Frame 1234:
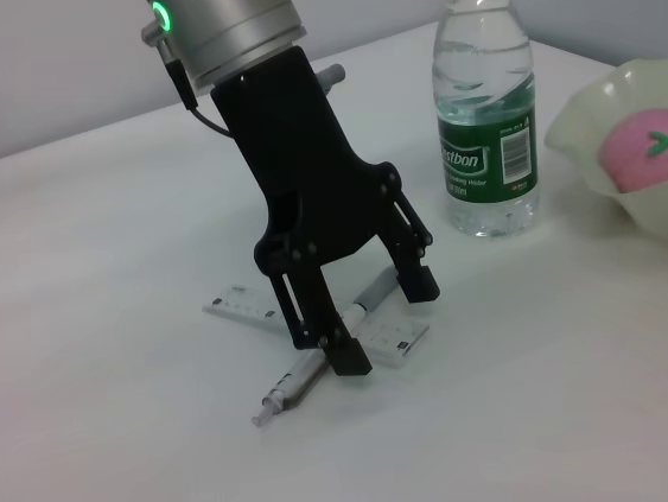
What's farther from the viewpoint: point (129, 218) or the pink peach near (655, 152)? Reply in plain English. Point (129, 218) is further.
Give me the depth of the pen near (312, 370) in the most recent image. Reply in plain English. The camera is 0.382m from the pen near (312, 370) in the most recent image.
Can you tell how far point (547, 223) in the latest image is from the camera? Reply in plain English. That's 0.469m.
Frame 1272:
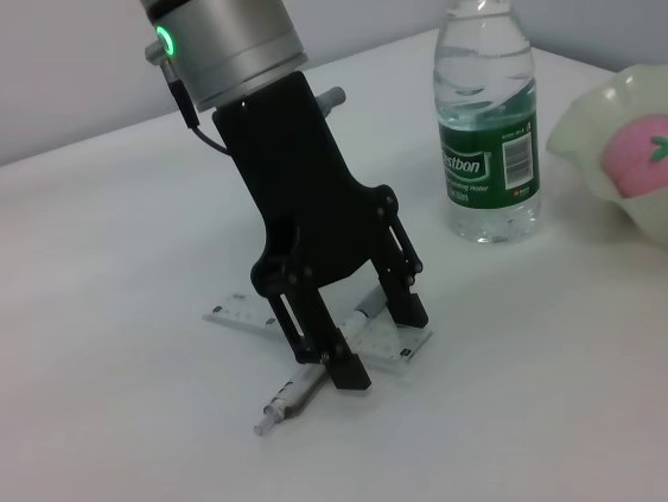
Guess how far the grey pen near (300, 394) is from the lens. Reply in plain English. Around 0.369m.
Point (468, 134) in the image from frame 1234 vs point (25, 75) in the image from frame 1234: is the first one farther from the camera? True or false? false
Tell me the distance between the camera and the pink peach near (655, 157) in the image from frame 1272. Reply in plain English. It's roughly 0.419m from the lens.
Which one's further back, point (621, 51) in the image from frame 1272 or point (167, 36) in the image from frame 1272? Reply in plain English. That's point (621, 51) in the image from frame 1272.
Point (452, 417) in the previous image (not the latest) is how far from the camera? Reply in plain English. It's 0.345m away.
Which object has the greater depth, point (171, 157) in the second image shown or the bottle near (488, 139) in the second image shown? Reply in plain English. It would be point (171, 157) in the second image shown.
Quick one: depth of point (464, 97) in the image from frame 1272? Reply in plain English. Somewhere near 0.413m.
